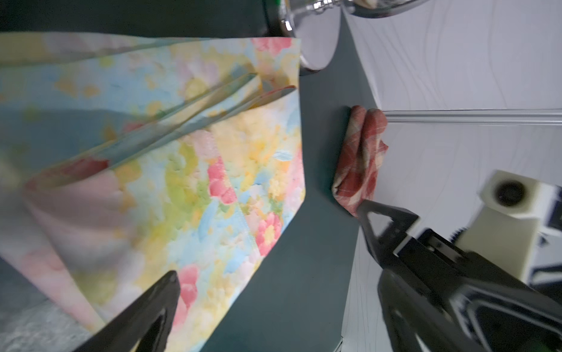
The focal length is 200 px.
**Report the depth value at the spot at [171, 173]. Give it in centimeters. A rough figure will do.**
about 13 cm

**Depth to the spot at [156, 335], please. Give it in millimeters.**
about 82 mm

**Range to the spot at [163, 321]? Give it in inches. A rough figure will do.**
about 3 in

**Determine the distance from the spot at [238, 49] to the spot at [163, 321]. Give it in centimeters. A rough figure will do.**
about 17 cm

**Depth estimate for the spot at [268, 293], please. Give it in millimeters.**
about 279 mm

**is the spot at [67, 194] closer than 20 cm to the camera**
yep

